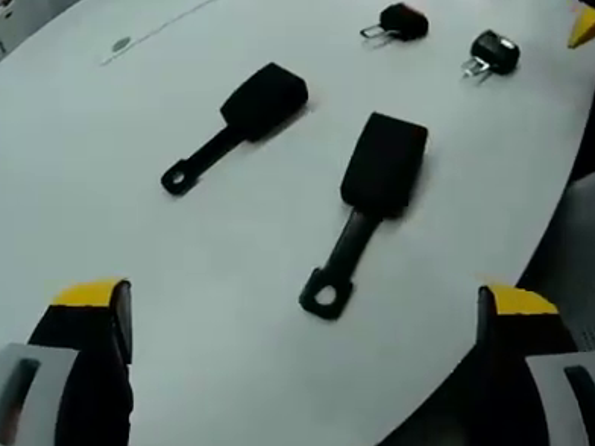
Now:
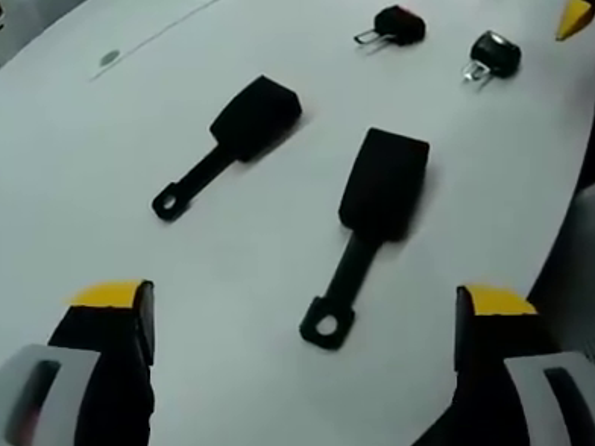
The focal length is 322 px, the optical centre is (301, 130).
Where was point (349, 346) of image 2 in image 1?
[347, 317]
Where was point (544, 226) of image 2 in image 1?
[537, 213]
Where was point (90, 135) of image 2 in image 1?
[100, 116]
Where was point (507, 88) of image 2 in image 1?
[506, 84]
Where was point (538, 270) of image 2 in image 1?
[530, 254]
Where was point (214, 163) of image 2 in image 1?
[223, 142]
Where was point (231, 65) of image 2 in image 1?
[241, 54]
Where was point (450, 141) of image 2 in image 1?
[449, 132]
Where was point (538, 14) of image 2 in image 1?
[542, 19]
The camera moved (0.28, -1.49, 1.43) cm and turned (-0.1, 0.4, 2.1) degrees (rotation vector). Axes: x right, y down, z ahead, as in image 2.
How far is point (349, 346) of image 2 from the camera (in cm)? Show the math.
In image 1: (347, 317)
Lens distortion: too large to triangulate
Estimated depth ≈ 16.8 cm
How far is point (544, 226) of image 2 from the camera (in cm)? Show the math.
In image 1: (537, 213)
Lens distortion: too large to triangulate
Estimated depth ≈ 18.8 cm
